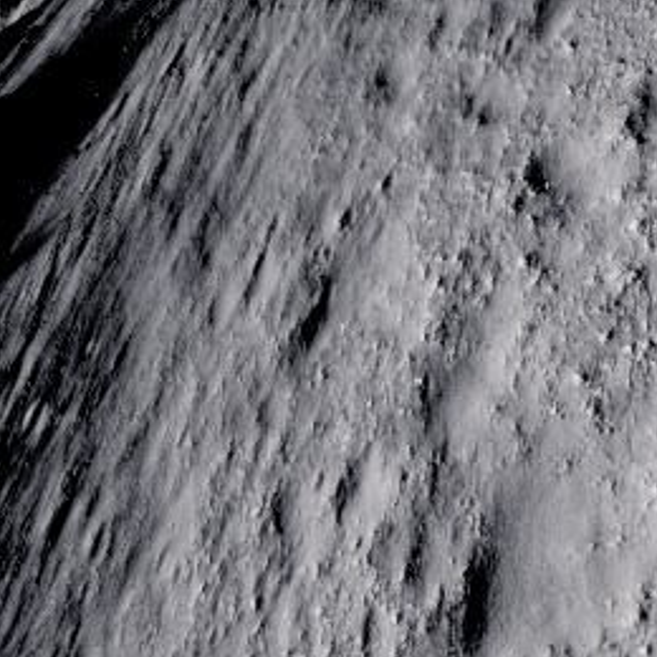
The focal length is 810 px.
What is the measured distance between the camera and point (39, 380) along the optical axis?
16.6 meters

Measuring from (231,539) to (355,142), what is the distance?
513cm

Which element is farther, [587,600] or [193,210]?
[193,210]

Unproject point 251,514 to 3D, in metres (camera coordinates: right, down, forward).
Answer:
(-0.87, 1.89, 8.81)

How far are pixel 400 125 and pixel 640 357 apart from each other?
494 centimetres

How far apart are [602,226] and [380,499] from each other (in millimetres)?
2929

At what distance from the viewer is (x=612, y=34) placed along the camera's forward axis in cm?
734

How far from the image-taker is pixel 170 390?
11788mm

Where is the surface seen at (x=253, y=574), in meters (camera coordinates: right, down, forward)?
(-0.80, 2.37, 8.35)

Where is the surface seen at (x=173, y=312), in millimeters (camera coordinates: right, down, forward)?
(-2571, -317, 12935)

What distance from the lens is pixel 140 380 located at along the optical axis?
12.8 m

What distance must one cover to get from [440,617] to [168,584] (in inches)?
170

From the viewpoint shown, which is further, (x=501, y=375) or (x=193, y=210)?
(x=193, y=210)

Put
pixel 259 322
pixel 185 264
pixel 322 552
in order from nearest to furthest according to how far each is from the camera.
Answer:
pixel 322 552
pixel 259 322
pixel 185 264

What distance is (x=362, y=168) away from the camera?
10055 mm

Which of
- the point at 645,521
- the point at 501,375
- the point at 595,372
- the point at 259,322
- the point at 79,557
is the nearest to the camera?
the point at 645,521

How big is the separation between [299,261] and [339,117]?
236 centimetres

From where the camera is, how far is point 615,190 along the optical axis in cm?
656

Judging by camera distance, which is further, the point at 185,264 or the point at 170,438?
the point at 185,264

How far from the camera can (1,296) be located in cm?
2242

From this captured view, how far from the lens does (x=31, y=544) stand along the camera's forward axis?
13.1m

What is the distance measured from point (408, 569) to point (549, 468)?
146 centimetres

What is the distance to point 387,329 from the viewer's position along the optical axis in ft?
27.0
